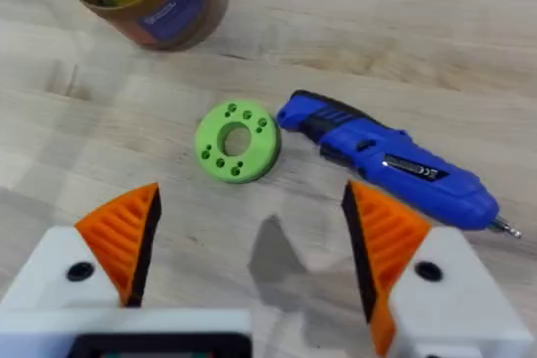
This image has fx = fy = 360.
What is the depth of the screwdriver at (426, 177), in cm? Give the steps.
Real span: about 23.2 cm
Edges: (289, 101), (519, 230)
Span in pixels = sqrt((519 - 289)^2 + (230 - 101)^2) = 264 px
Distance from the camera = focal length * real span / span in pixels = 360 * 23.2 / 264 = 31.6 cm
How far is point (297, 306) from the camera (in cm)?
35.0
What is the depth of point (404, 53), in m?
0.369
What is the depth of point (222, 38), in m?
0.430
